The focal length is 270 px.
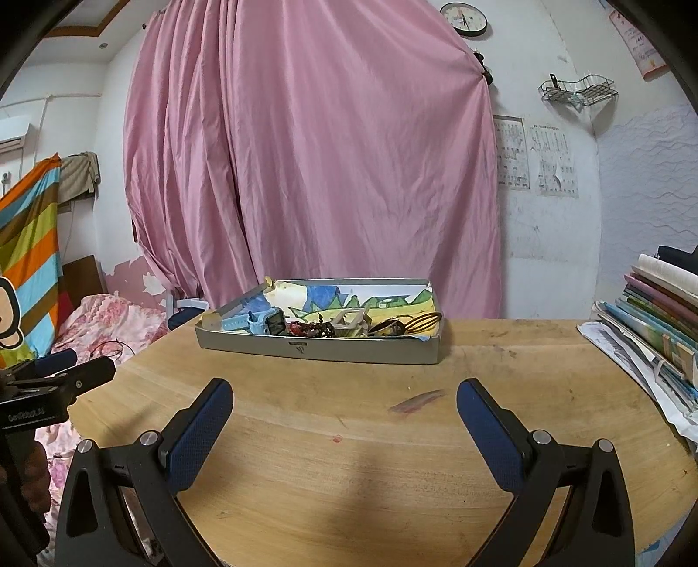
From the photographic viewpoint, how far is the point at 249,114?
2.575ft

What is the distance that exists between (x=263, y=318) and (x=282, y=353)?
59mm

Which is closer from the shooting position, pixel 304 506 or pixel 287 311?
pixel 304 506

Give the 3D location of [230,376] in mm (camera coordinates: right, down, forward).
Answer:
(-140, 89, 301)

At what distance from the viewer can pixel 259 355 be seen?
1.132 ft

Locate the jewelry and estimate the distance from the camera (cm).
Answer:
(328, 329), 33.4 cm

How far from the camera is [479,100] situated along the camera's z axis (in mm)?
601

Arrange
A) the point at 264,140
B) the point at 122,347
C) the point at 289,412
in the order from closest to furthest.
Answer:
the point at 289,412
the point at 264,140
the point at 122,347

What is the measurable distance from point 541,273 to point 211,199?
1.277 metres

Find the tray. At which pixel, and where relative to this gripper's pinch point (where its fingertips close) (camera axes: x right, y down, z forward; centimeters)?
(314, 349), offset (-3.7, 1.8, 18.5)

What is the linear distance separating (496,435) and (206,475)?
0.207 meters

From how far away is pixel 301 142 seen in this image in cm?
87.4

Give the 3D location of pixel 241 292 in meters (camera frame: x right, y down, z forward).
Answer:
(-0.388, -0.043, 0.952)

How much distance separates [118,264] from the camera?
160.4 cm

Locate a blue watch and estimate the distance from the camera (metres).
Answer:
[266,323], 0.359 metres

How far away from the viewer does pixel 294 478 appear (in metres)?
0.166

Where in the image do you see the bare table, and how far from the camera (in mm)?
(349, 458), 183 mm

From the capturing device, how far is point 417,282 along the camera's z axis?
50.2 centimetres

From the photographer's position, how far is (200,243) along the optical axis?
85.9 cm

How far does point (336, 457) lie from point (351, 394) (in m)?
0.081

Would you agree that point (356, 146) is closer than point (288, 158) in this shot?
Yes
